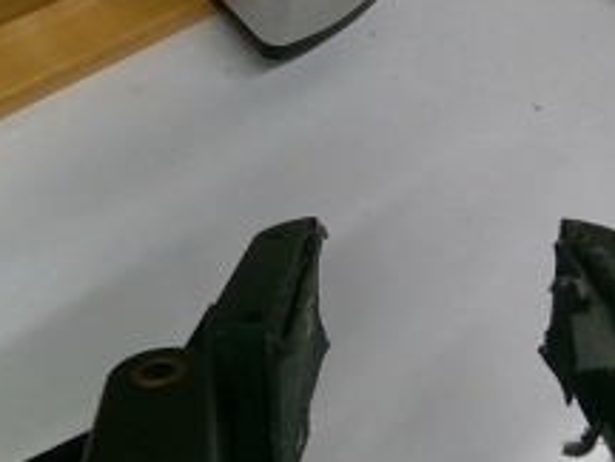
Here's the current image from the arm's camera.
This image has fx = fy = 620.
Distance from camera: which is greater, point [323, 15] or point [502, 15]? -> point [502, 15]
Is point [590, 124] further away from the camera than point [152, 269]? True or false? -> True
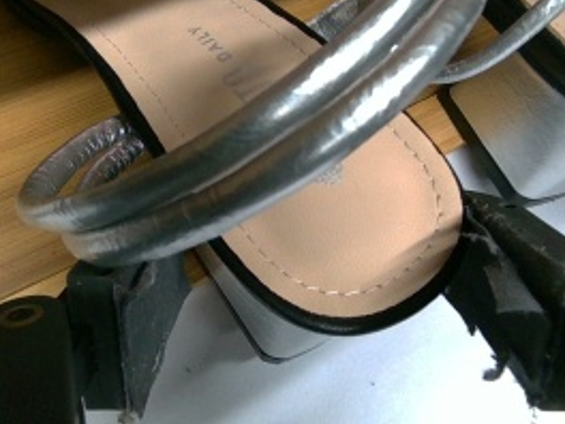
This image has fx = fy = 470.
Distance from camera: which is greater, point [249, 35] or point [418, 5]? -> point [249, 35]
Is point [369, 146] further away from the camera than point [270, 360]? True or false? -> False
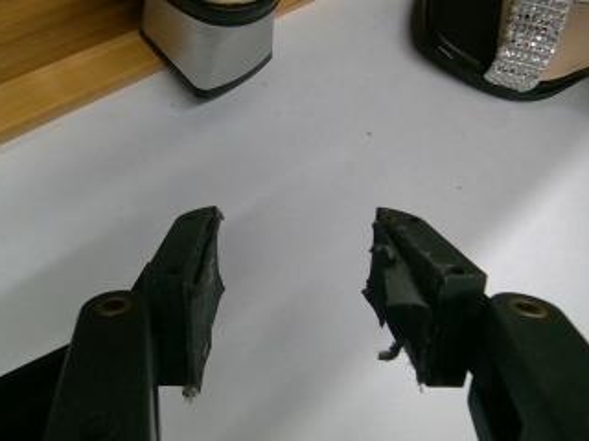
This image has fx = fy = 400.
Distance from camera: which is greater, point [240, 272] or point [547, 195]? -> point [547, 195]
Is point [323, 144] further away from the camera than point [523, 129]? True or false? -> False
